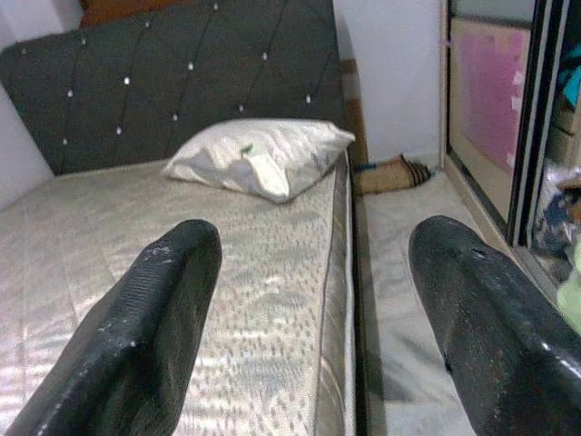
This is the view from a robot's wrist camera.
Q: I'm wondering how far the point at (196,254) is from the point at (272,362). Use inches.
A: The point at (272,362) and the point at (196,254) sit about 20.5 in from each other.
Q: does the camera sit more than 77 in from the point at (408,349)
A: No
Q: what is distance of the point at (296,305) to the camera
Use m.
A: The z-distance from the camera to the point at (296,305) is 0.659 m.
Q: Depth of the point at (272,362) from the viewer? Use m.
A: Measured from the camera, the point at (272,362) is 0.559 m away.
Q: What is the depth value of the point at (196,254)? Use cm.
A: Along the camera's viewing axis, the point at (196,254) is 8.3 cm out.
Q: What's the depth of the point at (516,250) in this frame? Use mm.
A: The point at (516,250) appears at a camera distance of 1088 mm.
